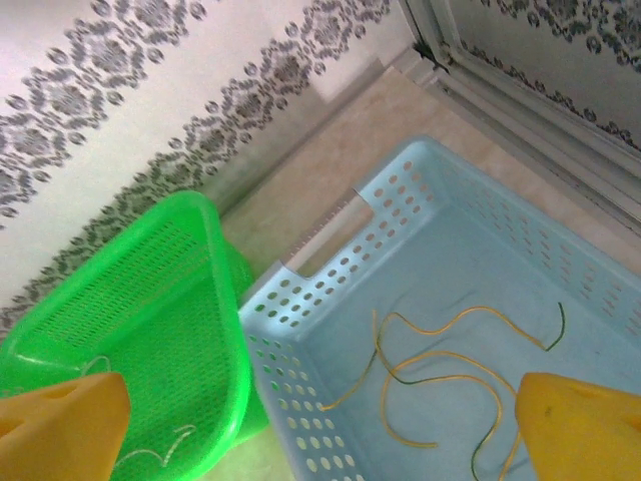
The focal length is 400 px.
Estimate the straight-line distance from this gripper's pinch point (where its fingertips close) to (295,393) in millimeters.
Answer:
220

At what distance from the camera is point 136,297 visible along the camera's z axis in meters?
0.48

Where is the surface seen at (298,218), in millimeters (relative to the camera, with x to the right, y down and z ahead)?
(-24, -29, 438)

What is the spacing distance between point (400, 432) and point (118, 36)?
1.365ft

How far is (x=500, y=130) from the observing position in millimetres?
379

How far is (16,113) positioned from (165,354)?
0.935ft

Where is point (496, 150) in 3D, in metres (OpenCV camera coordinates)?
(0.153, -0.082, 0.342)

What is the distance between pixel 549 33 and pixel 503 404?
11.49 inches

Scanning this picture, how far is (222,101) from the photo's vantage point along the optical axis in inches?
17.26

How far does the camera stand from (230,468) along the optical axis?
1.170ft

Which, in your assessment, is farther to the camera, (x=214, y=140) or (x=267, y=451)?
(x=214, y=140)

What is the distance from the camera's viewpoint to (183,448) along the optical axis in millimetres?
384

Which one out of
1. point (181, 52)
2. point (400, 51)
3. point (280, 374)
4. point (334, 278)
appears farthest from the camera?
point (400, 51)

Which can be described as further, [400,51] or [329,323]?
[400,51]

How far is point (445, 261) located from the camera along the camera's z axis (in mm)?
325

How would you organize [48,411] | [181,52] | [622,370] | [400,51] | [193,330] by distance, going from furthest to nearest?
[400,51] > [193,330] > [181,52] > [622,370] > [48,411]

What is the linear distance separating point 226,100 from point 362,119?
154 mm

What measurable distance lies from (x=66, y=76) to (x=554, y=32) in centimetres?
42.7

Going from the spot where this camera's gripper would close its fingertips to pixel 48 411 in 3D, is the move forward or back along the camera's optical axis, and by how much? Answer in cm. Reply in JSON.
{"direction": "back", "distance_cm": 2.2}

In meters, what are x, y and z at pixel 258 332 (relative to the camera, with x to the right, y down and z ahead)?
(-0.052, 0.073, 0.329)

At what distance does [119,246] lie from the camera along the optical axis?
1.401ft

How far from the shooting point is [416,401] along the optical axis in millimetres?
293

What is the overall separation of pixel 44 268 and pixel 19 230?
0.06 metres

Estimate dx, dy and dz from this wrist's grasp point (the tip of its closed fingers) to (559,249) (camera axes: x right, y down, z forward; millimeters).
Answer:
(137, -33, 132)

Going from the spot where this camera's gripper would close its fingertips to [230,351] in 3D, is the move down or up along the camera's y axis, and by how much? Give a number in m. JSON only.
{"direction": "down", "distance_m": 0.041}

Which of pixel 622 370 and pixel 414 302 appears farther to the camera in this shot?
pixel 414 302

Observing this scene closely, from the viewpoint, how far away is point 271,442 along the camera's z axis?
0.34 meters
